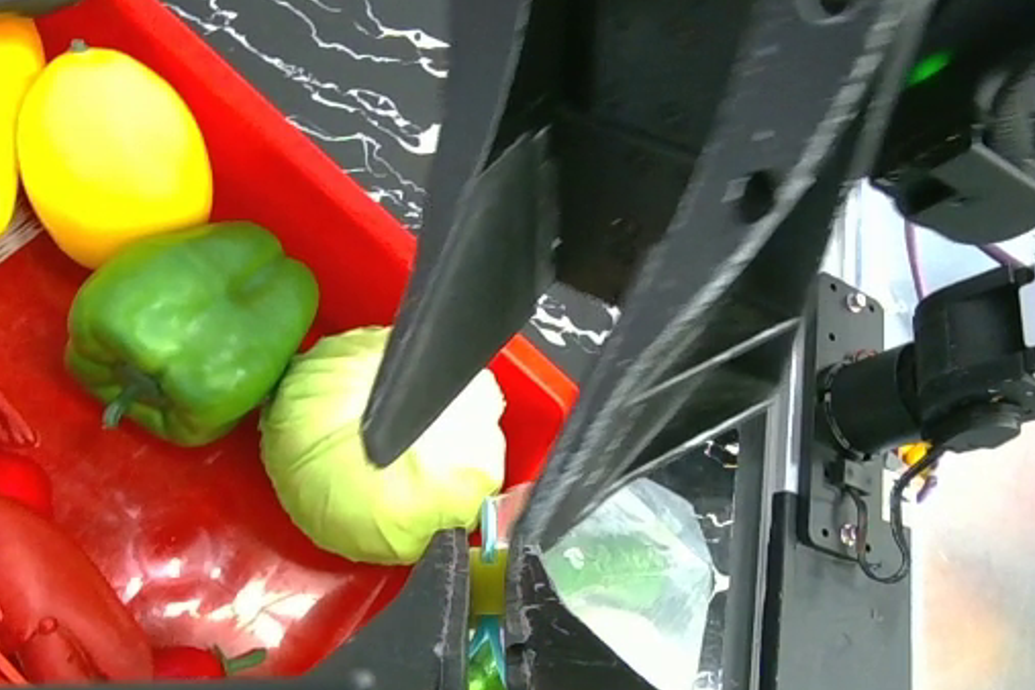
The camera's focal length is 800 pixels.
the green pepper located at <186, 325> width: 0.092 meters
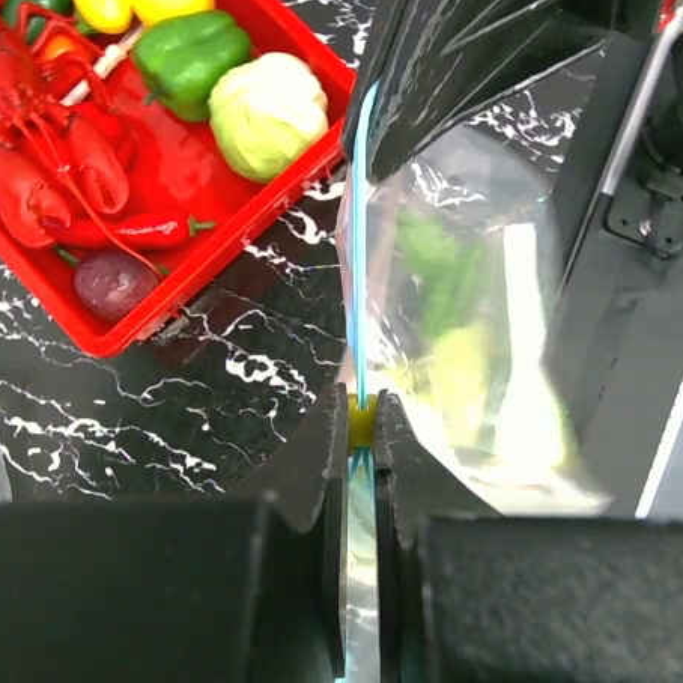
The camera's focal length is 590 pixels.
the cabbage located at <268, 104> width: 0.093 meters
